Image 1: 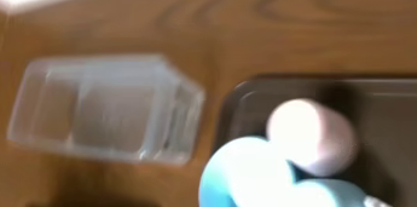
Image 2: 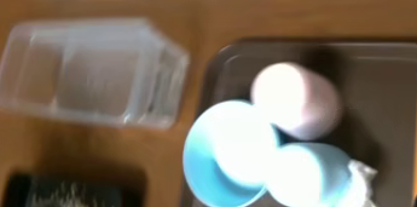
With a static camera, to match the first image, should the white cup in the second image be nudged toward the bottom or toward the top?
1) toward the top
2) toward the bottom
2) toward the bottom
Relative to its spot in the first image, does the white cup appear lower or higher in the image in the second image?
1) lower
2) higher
2) higher
